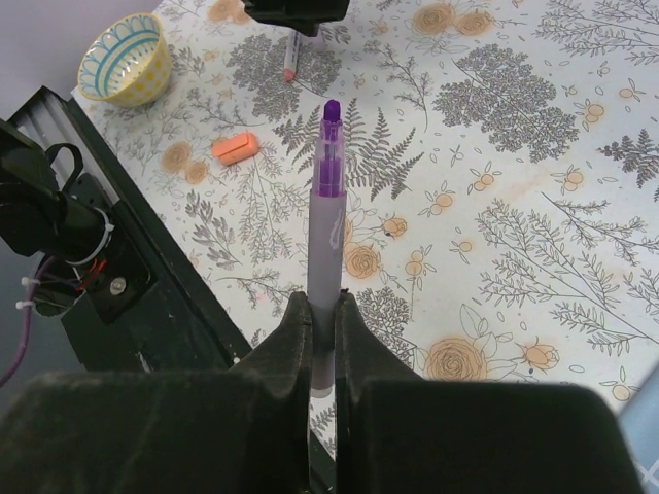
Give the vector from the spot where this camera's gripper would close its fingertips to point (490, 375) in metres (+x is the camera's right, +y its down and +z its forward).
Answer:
(0.109, 0.064, 0.121)

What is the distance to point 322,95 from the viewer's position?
40.5 cm

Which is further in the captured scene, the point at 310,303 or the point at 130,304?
the point at 130,304

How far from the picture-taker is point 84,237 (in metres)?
0.40

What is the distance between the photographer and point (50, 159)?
484 millimetres

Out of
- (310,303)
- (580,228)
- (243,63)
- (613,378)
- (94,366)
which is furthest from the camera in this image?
(243,63)

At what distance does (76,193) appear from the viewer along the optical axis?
478mm

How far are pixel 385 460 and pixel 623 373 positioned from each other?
0.929 feet

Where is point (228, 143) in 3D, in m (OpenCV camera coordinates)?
(-0.101, -0.107, 0.402)

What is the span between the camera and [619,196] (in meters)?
0.28

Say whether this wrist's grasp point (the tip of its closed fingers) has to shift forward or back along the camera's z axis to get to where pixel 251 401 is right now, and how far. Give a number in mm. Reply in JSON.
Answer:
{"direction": "back", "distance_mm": 111}

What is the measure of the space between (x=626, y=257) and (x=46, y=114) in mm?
708

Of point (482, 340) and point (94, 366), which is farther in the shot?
point (94, 366)

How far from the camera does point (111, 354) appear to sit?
38.5 centimetres

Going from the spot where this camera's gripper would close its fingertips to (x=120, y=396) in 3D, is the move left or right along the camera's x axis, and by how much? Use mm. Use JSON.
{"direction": "left", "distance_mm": 16}

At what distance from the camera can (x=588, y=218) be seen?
0.28 meters

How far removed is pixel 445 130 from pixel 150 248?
31.0cm

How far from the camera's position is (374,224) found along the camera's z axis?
0.34 metres

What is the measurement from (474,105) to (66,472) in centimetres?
37.3

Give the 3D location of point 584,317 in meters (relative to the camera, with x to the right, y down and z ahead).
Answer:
(0.167, 0.043, 0.263)

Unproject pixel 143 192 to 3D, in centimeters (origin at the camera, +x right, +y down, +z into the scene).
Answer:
(-20.6, -6.5, 44.6)

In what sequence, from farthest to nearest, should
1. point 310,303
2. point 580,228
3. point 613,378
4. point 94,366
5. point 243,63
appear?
point 243,63 → point 94,366 → point 580,228 → point 613,378 → point 310,303

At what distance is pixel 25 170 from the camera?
329 mm

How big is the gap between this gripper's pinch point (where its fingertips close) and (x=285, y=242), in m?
0.22

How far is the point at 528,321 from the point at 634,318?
0.06m

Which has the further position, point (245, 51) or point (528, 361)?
point (245, 51)

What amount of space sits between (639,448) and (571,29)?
320 mm
